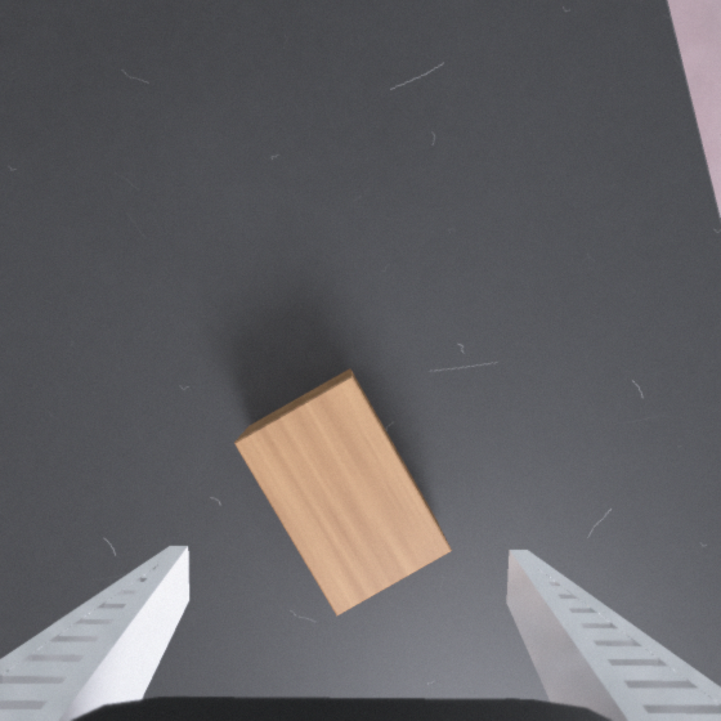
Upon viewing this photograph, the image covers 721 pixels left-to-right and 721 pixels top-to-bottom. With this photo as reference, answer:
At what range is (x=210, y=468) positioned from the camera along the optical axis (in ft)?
0.702

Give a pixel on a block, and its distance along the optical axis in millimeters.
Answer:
[343, 492], 185 millimeters

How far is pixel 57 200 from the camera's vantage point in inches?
8.11

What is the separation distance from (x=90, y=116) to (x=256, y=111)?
0.193 feet

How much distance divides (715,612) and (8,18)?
0.342 metres

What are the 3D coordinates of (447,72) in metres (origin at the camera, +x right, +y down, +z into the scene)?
(0.031, -0.104, 0.208)

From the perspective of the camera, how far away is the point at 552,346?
215 millimetres

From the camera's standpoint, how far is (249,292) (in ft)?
0.690

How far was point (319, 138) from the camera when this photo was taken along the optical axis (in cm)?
20.8

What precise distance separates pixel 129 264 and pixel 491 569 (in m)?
0.177

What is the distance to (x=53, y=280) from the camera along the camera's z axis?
208mm

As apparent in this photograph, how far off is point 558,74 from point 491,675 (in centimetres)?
22.8

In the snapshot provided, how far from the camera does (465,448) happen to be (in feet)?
0.711

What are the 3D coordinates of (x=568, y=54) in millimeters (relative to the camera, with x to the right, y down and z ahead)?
(76, -111, 209)

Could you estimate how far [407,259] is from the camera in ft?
0.694
